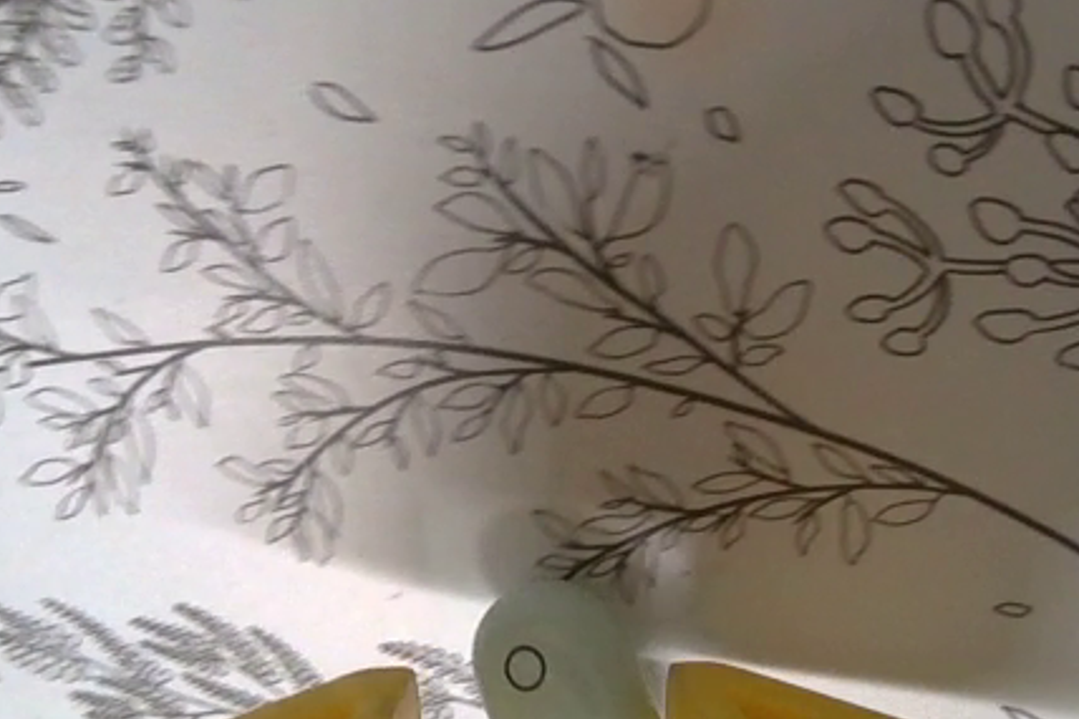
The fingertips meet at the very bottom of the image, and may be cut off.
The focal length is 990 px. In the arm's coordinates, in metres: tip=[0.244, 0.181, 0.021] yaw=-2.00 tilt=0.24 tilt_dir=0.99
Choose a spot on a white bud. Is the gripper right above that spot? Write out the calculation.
White bud: pixel (565, 689)
Going straight down, the gripper lands at: (549, 694)
Error right in the picture: about 0.001 m
Error up in the picture: about 0.000 m
Picture right, in the arm's axes = (cos(yaw), sin(yaw)) = (cos(-2.00), sin(-2.00)) = (-0.416, -0.909)
Picture up, in the arm's axes = (-sin(yaw), cos(yaw)) = (0.909, -0.416)
Move = error right * picture right + error up * picture up = 0.001 * (-0.416, -0.909) + 0.000 * (0.909, -0.416) = (0.000, -0.001) m
New position = tip + move = (0.244, 0.181) + (0.000, -0.001) = (0.244, 0.180) m
Length of the move = sqrt(0.000^2 + (-0.001)^2) = 0.001 m
Lined up (within 0.02 m)? 0.001 < 0.02, so yes
